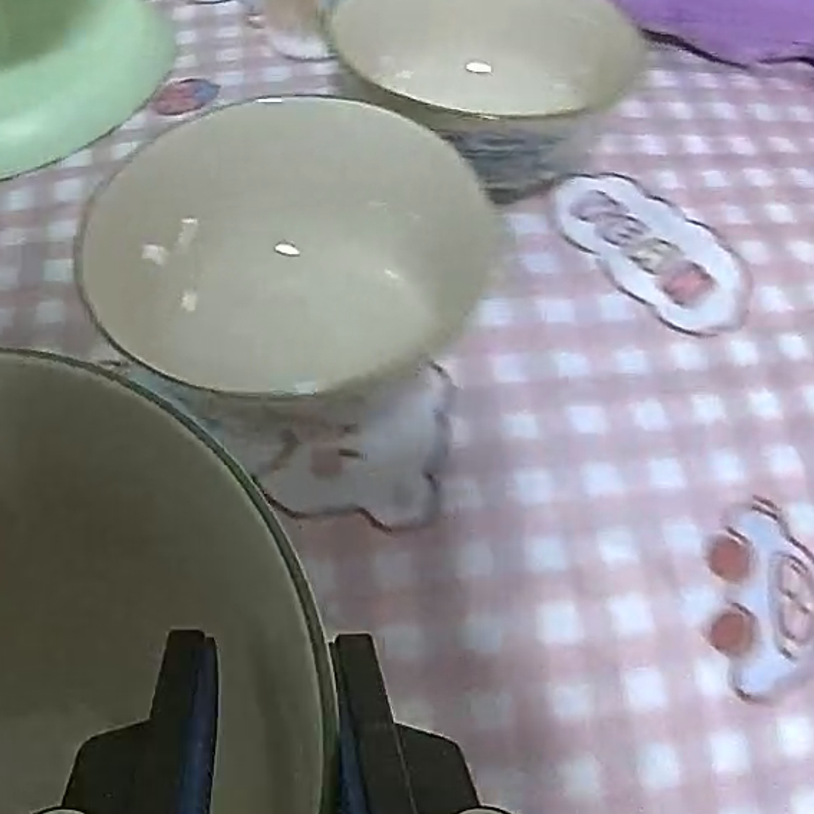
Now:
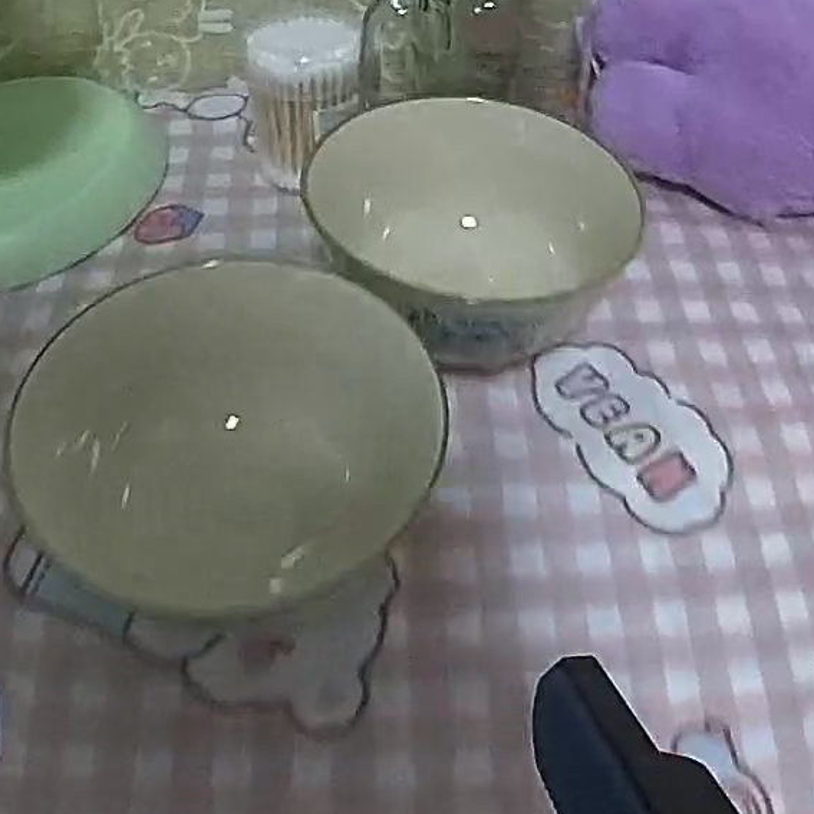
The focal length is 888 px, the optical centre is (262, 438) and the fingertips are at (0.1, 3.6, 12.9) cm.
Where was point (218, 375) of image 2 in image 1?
[272, 195]
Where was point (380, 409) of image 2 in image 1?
[425, 214]
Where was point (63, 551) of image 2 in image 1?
[148, 354]
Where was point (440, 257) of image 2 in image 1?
[457, 93]
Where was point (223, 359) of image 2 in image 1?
[275, 181]
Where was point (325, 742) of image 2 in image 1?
[402, 540]
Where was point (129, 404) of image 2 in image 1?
[192, 219]
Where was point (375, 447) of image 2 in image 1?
[424, 249]
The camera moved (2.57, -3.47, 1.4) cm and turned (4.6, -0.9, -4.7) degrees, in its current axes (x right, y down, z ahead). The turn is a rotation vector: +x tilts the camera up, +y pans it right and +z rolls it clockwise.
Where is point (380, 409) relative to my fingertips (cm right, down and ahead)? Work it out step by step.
Same point in image 1: (425, 214)
Lens distortion: small
Corrected for the turn = (425, 214) rotated by (-4.6, 0.9, 4.7) degrees = (451, 302)
Disparity in y = 302 - 409 = -107 px
Pixels from centre = 302 - 438 = -136 px
Depth = (focal length * move down - pixels from centre * move ahead) / disparity = (888 * (-3.47) - (-136) * 1.4) / (-107) = (-3081.36 - (-190.4)) / (-107) = -2890.96 / (-107) = 27.0 cm
Right of the camera = (x - centre x) * depth / focal length = (380 - 262) * 27.0 / 888 = 3.6 cm
Down from the camera = (y - centre y) * depth / focal length = (409 - 438) * 27.0 / 888 = -0.9 cm
From the fingertips = (right, down, depth) - fingertips = (3.6, -0.9, 27.0) - (0.1, 3.6, 12.9) = (3.5, -4.5, 14.1) cm
Would the fingertips close on that exact spot? no
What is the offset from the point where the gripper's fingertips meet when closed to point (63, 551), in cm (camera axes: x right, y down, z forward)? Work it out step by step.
Same point in image 1: (148, 354)
Lens distortion: small
Corrected for the turn = (148, 354) rotated by (-4.6, 0.9, 4.7) degrees = (167, 417)
Disparity in y = 417 - 551 = -134 px
Pixels from centre = 417 - 438 = -21 px
Depth = (focal length * move down - pixels from centre * move ahead) / disparity = (888 * (-3.47) - (-21) * 1.4) / (-134) = (-3081.36 - (-29.4)) / (-134) = -3051.96 / (-134) = 22.8 cm
Right of the camera = (x - centre x) * depth / focal length = (63 - 262) * 22.8 / 888 = -5.1 cm
Down from the camera = (y - centre y) * depth / focal length = (551 - 438) * 22.8 / 888 = 2.9 cm
From the fingertips = (right, down, depth) - fingertips = (-5.1, 2.9, 22.8) - (0.1, 3.6, 12.9) = (-5.2, -0.7, 9.9) cm
Would the fingertips close on that exact spot? no
